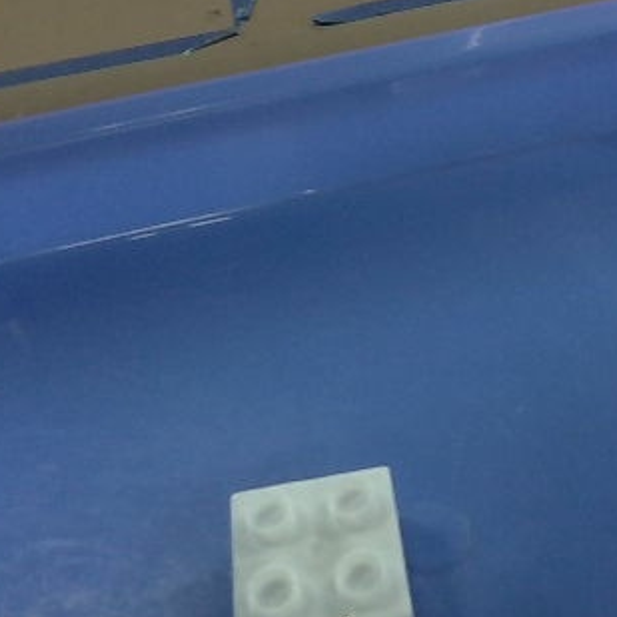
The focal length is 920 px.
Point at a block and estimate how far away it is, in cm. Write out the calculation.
Location: (318, 562)
Endpoints: (234, 588), (402, 560)
Size in the image = sqrt((402 - 234)**2 + (588 - 560)**2) = 170 px
Real size ~ 3.2 cm
Distance = focal length * real size / size in the image = 920 * 3.2 / 170 = 17.3 cm
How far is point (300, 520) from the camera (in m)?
0.180
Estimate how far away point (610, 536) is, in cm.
19.2
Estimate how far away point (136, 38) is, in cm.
33.9
